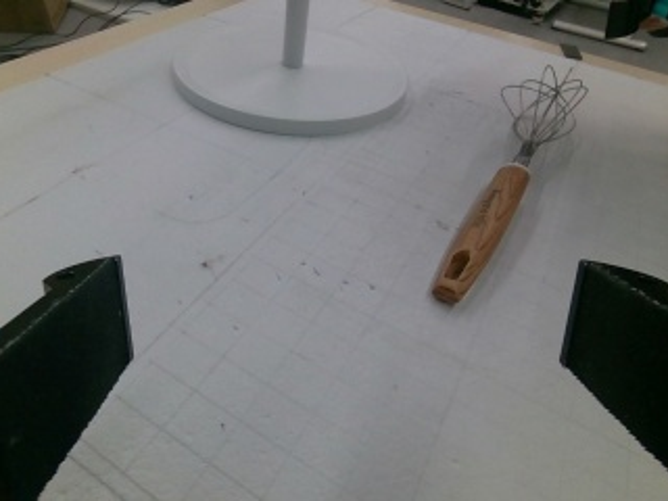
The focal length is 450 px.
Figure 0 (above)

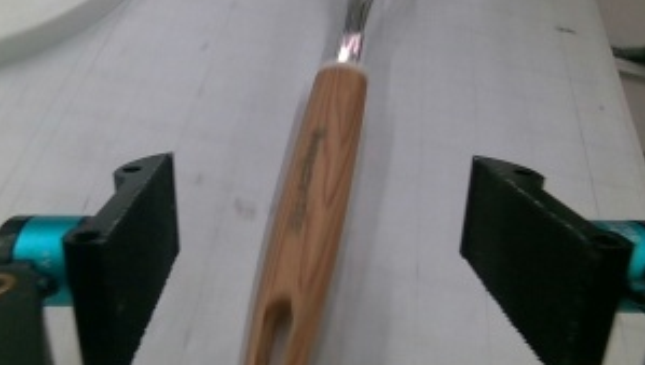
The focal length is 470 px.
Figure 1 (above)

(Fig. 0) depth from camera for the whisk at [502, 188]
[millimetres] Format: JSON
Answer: {"answer_mm": 289}
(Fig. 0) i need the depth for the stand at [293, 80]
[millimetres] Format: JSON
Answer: {"answer_mm": 385}
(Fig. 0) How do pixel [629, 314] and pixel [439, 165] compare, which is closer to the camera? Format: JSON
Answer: {"answer": "pixel [629, 314]"}
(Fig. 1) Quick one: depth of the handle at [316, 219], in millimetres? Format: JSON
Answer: {"answer_mm": 151}
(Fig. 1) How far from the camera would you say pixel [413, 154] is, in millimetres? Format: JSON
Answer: {"answer_mm": 198}
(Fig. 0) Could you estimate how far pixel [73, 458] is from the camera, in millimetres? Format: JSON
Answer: {"answer_mm": 162}
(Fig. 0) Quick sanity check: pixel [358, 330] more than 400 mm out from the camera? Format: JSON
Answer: {"answer": false}
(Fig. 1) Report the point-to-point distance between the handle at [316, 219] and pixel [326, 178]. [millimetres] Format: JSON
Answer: {"answer_mm": 15}
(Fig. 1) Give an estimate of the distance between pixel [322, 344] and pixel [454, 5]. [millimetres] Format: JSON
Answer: {"answer_mm": 192}
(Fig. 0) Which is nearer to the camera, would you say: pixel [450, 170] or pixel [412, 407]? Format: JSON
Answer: {"answer": "pixel [412, 407]"}
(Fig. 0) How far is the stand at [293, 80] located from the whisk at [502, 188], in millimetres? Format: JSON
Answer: {"answer_mm": 200}
